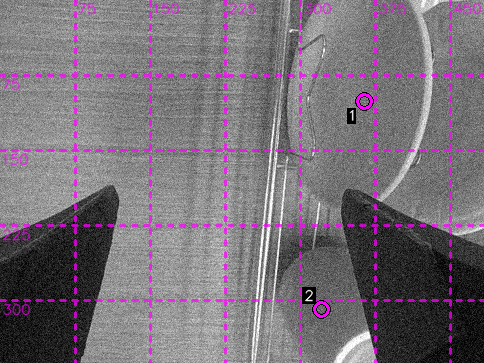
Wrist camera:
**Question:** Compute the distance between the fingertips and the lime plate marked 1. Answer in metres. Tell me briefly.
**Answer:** Around 0.120 metres, I'd say.

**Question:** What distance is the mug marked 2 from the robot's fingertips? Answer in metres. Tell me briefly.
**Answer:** The mug marked 2 is 0.138 metres away.

